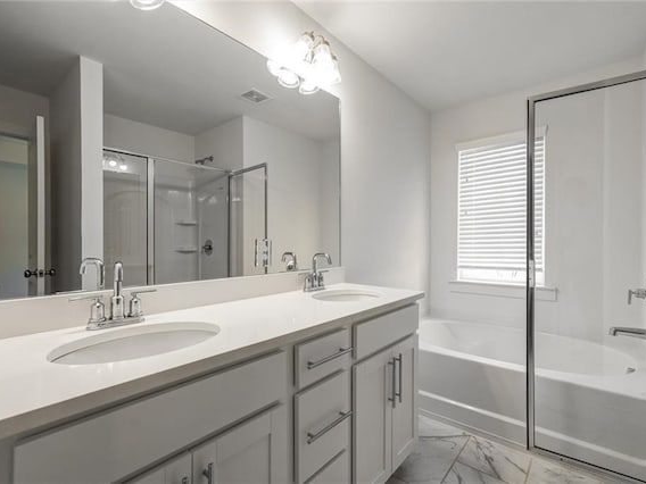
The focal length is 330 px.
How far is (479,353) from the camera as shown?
8.95ft

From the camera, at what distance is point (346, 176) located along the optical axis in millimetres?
2092

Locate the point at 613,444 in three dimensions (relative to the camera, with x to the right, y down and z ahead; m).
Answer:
(1.43, 1.00, 1.62)

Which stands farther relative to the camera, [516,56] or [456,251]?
[456,251]

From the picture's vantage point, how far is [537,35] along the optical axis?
6.52 feet

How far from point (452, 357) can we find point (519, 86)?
7.13 ft

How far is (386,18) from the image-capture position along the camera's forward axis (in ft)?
6.03

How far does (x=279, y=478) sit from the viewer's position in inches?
35.7

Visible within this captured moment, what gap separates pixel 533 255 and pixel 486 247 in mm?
1043

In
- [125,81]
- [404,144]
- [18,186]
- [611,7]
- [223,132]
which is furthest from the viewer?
[404,144]

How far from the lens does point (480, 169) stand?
2859 millimetres

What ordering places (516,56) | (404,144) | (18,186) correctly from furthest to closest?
1. (404,144)
2. (516,56)
3. (18,186)

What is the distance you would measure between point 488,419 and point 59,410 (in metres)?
2.10

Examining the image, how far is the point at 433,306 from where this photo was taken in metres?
3.10

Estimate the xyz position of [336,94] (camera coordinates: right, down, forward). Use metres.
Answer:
(0.08, -0.90, 2.01)

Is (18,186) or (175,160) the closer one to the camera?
(18,186)

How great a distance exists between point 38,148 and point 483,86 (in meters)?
2.86

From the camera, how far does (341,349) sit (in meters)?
1.14

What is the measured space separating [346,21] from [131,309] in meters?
1.84

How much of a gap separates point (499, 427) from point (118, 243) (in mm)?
2144

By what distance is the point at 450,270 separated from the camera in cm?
302

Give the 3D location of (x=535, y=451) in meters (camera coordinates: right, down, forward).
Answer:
(1.14, 1.13, 1.77)

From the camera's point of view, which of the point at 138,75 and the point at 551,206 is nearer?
the point at 138,75
